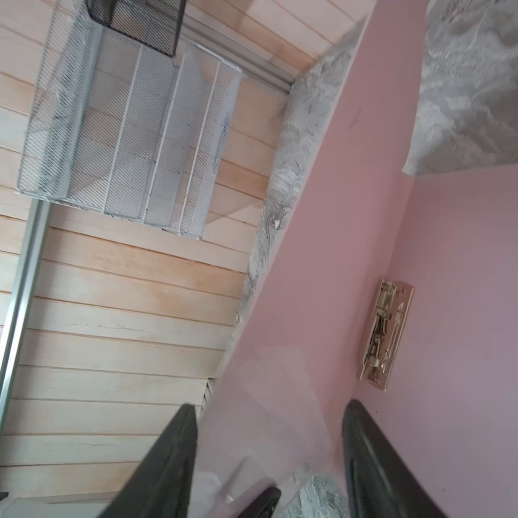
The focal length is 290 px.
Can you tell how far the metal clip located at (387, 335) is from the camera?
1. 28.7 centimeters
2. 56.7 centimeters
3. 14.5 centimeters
1. 28.7 centimeters
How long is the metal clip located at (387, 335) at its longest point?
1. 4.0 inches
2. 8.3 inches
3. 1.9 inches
1. 4.0 inches
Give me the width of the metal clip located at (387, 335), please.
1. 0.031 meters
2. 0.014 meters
1. 0.031 meters
